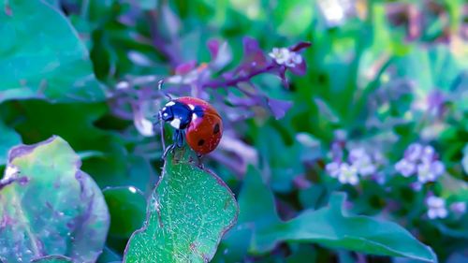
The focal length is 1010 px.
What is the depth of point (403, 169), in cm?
13.6
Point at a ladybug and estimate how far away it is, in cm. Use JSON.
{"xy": [193, 124], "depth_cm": 11.1}
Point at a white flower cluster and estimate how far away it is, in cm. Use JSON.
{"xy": [353, 167], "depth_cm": 14.0}
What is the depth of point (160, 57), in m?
0.169
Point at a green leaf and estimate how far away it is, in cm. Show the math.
Location: (323, 227)
Edges: (241, 209), (433, 254)
Span in pixels = sqrt((433 - 241)**2 + (254 - 209)**2) = 197 px
True span ~ 2.5 cm
Distance = focal length * true span / span in pixels = 1010 * 2.5 / 197 = 12.8 cm
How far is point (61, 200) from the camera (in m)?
0.112
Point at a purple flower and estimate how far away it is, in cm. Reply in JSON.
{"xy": [420, 163], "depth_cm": 13.9}
